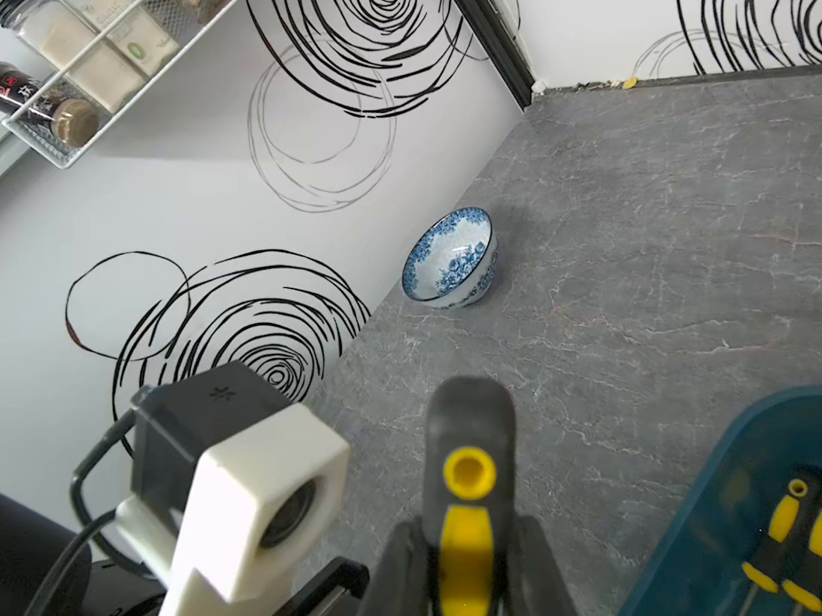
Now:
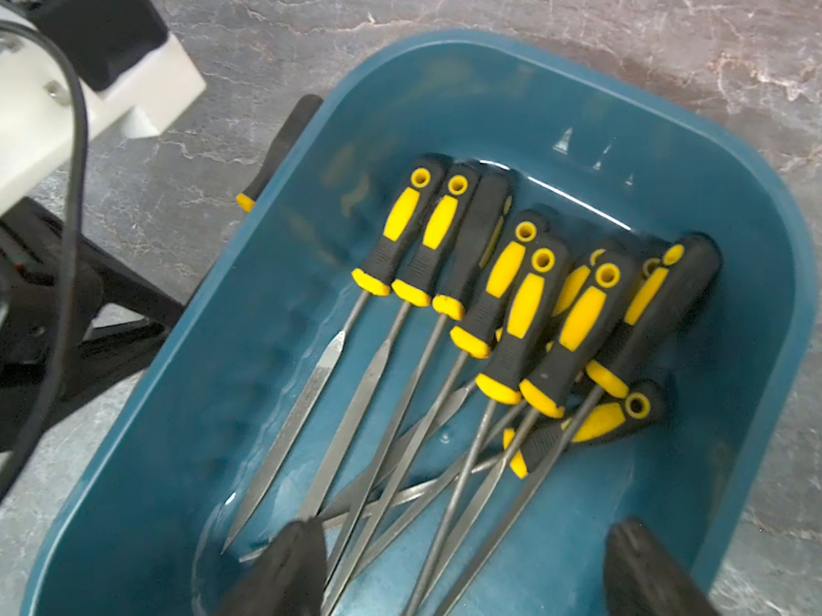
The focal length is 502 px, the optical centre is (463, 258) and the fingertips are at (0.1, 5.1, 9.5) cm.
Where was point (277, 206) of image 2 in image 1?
[688, 523]
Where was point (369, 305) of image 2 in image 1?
[760, 598]
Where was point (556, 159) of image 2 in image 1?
out of view
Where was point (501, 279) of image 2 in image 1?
out of view
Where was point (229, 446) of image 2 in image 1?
out of view
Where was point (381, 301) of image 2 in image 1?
[771, 597]
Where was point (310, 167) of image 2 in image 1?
[712, 490]
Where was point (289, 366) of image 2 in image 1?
out of view
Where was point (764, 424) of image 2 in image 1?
out of view
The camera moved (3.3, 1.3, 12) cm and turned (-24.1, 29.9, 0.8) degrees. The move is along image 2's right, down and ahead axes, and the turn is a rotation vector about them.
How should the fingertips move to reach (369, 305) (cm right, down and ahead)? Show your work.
In image 1: (760, 598)
Lens distortion: small
Without the rotation = (760, 598) rotated by (24.1, -29.9, -0.8) degrees = (450, 319)
Parallax in x = 450 - 369 = 81 px
Pixels from centre = 450 - 463 = -13 px
Depth = (focal length * move right - pixels from centre * move ahead) / parallax = (502 * 3.3 - (-13) * 12) / 81 = (1656.6 - (-156)) / 81 = 1812.6 / 81 = 22.4 cm
Right of the camera = (x - centre x) * depth / focal length = (369 - 463) * 22.4 / 502 = -4.2 cm
Down from the camera = (y - centre y) * depth / focal length = (305 - 258) * 22.4 / 502 = 2.1 cm
Offset = (right, down, depth) - fingertips = (-4.2, 2.1, 22.4) - (0.1, 5.1, 9.5) = (-4.3, -3.0, 12.9) cm
Would closing now pinch that exact spot? no
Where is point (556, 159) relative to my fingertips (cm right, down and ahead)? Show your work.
In image 1: out of view, so can't triangulate
Depth ~ 20.8 cm
Right of the camera ~ 3.9 cm
Down from the camera ~ -3.8 cm
Offset = (right, down, depth) - fingertips = (3.9, -3.8, 20.8) - (0.1, 5.1, 9.5) = (3.8, -8.9, 11.3) cm
Would closing now pinch that exact spot? no
